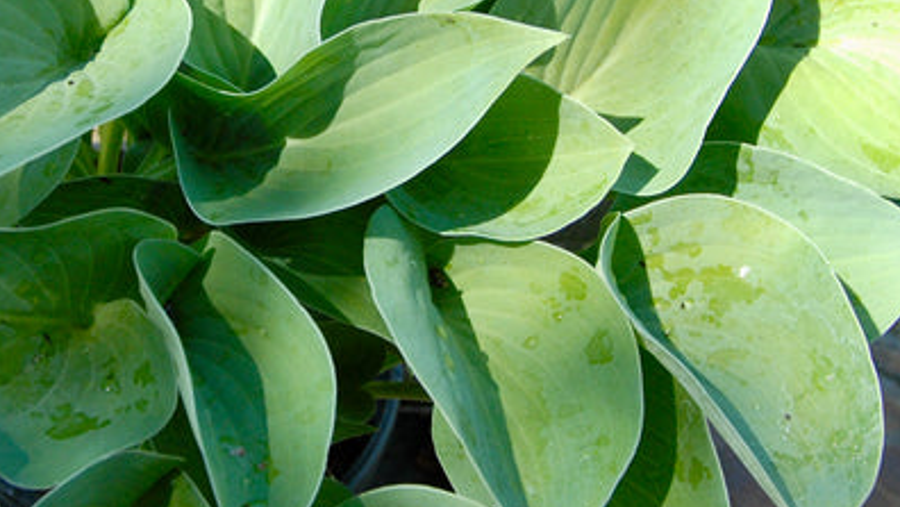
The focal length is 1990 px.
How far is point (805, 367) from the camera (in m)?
0.636
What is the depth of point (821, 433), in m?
0.630
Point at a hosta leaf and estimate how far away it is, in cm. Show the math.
Pixel: (346, 114)
Edge pixels: (182, 183), (551, 32)
Apparent size = √((551 - 182)² + (183 - 32)²) = 399 px
Actual size ≈ 12.8 cm
Depth = focal length × actual size / apparent size = 1990 × 12.8 / 399 = 63.8 cm
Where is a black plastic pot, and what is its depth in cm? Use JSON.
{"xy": [12, 501], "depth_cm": 75.7}
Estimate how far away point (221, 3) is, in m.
0.673
